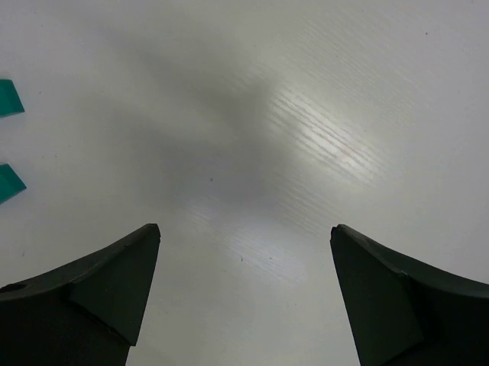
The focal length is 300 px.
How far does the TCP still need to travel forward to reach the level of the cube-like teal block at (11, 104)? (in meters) 0.117 meters.
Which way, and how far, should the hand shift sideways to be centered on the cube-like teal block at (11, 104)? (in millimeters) 179 millimeters left.
